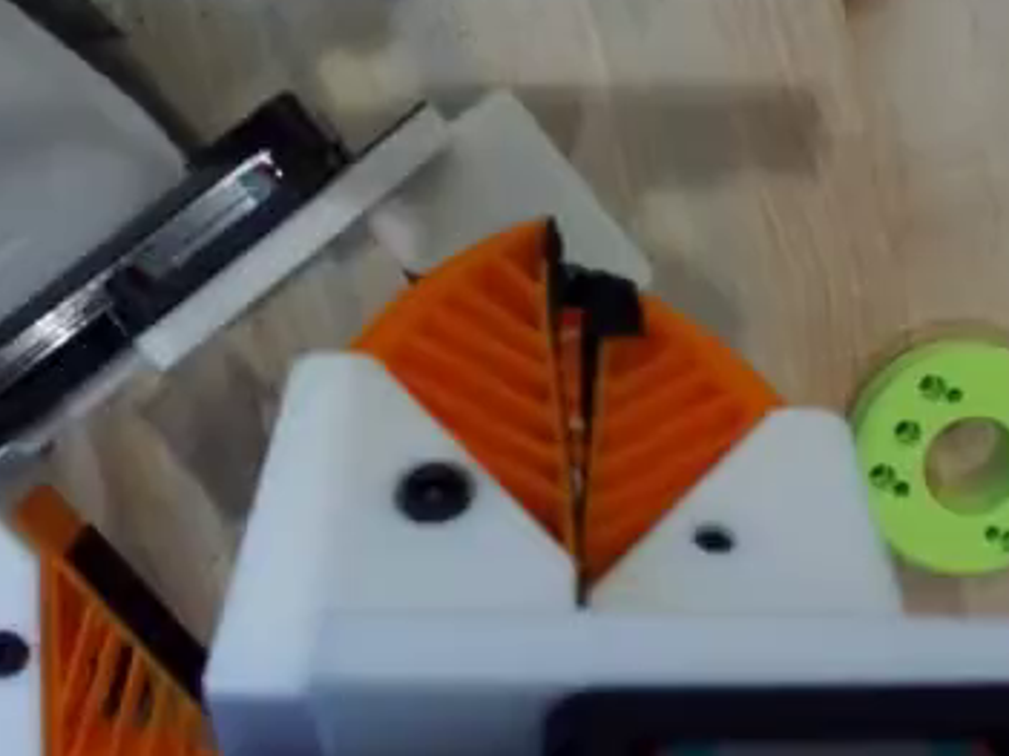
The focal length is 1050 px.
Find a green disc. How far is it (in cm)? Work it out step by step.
Position in the image: (970, 527)
Edges: (946, 340), (1003, 568)
Size in pixels = sqrt((1003 - 946)^2 + (568 - 340)^2) = 235 px
Actual size: about 9.1 cm
Depth = focal length * actual size / size in pixels = 1050 * 9.1 / 235 = 40.7 cm
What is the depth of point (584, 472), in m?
0.16
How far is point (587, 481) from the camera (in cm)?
15.7
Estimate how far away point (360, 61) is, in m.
0.38
